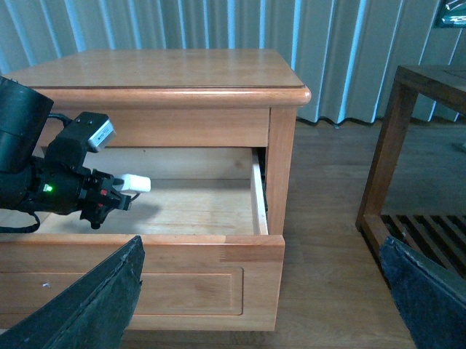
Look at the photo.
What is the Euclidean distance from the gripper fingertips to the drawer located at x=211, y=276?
About 8.2in
